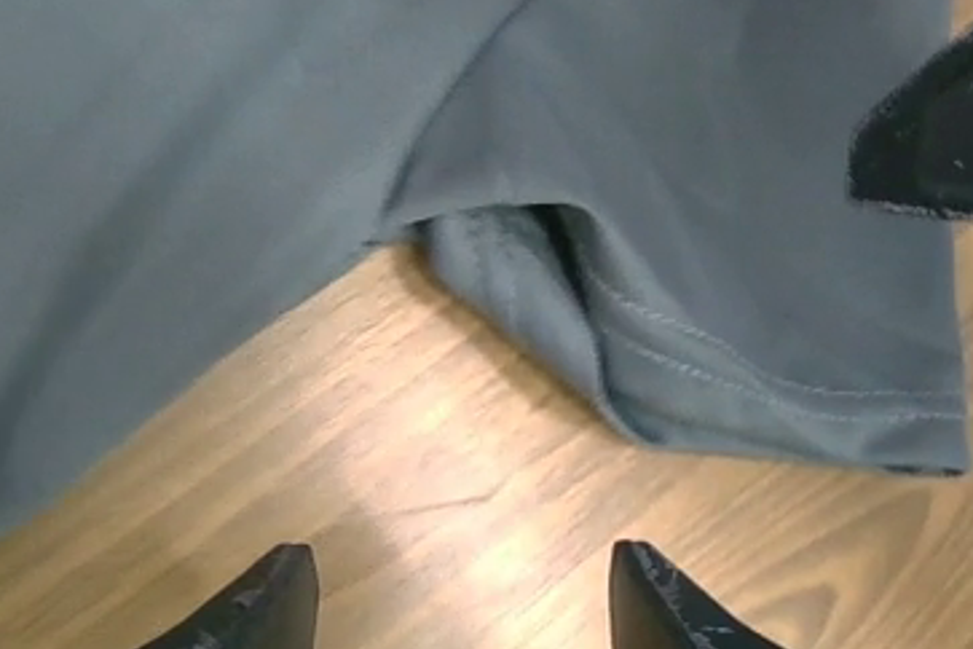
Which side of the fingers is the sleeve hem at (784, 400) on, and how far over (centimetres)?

That's 6.9 cm right.

